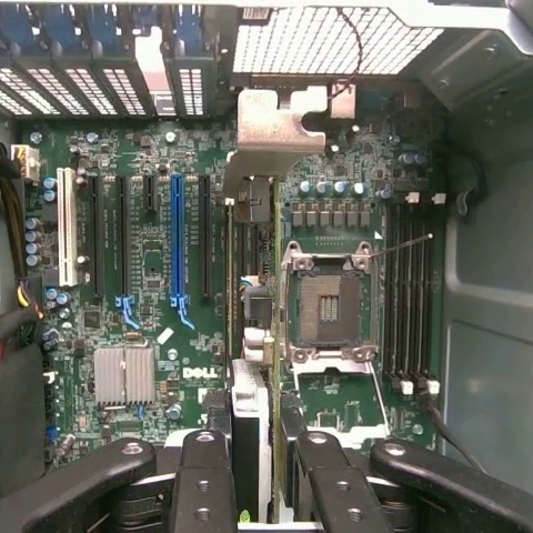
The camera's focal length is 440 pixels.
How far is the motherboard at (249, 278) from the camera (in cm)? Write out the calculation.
Physical size ~ 30.7 cm
Edges: (42, 287), (440, 270)
Size in pixels = sqrt((440 - 42)**2 + (287 - 270)**2) = 398 px
Depth = focal length * physical size / size in pixels = 440 * 30.7 / 398 = 33.9 cm
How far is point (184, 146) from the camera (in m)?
0.329
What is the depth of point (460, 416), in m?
0.323
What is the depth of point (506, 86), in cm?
23.9
